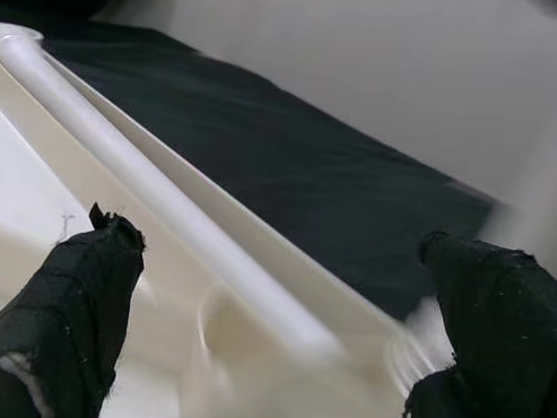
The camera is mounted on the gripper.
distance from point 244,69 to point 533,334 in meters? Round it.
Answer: 0.81 meters
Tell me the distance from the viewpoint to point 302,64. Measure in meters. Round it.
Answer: 0.80 meters
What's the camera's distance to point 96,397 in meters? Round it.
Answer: 0.08 meters
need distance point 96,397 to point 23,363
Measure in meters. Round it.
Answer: 0.02 meters
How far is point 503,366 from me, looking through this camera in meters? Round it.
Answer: 0.08 meters
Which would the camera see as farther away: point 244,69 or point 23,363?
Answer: Point 244,69
